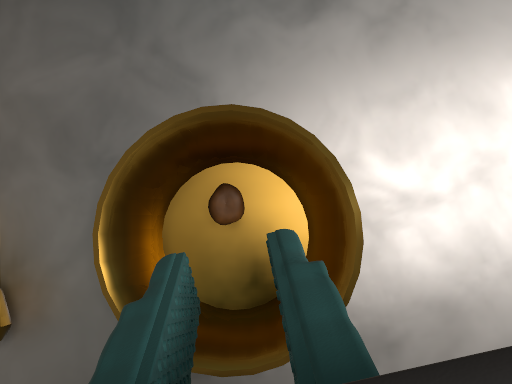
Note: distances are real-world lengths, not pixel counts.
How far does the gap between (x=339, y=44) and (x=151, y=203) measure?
166 mm

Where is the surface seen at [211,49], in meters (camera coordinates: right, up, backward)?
(-0.031, 0.098, -0.331)

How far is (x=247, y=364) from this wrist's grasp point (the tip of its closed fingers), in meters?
0.081

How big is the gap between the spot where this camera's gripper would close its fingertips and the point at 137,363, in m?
0.076

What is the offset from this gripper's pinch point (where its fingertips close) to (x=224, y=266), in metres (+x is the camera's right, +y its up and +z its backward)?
(-0.011, -0.018, -0.124)

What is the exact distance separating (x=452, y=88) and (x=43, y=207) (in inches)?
11.37

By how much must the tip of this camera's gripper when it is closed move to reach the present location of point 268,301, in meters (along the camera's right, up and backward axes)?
(0.017, -0.039, -0.122)

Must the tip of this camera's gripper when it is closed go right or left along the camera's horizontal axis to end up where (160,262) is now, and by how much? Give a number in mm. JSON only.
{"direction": "left", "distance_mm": 26}

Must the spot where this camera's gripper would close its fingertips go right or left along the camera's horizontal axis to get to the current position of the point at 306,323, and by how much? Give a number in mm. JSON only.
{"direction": "right", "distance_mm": 20}

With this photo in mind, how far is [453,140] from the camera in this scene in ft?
1.059

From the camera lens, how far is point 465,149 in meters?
0.322

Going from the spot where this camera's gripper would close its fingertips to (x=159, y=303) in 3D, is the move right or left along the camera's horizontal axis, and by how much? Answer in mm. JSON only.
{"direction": "left", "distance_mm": 19}

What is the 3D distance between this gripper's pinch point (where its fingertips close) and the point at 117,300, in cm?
9.1

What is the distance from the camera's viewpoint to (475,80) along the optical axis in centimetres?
32.5

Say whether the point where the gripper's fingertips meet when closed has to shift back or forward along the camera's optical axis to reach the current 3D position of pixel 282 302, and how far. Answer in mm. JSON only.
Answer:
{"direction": "back", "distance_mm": 59}

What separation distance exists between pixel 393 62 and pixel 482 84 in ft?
0.202

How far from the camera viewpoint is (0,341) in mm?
322

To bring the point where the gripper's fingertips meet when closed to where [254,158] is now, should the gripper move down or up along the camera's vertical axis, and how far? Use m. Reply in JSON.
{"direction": "up", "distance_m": 0.051}

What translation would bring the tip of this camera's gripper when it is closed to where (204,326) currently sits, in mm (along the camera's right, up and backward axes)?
(-21, -47, -94)

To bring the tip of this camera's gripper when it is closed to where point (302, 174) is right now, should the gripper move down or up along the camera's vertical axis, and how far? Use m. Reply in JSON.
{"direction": "up", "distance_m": 0.040}
